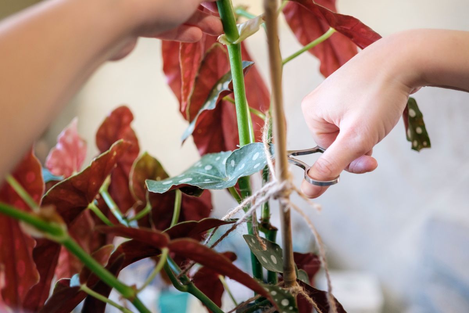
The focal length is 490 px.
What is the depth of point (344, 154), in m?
0.315
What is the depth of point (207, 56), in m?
0.416
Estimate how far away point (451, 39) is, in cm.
30.9
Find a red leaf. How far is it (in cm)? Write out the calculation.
Location: (125, 163)
Opposite edges: (117, 108), (123, 212)
Span in the image = √((123 - 117)² + (212 - 108)²) = 104 px
Real span ≈ 10.0 cm
Distance from the camera = focal length × real span / span in the image = 490 × 10.0 / 104 = 47.1 cm
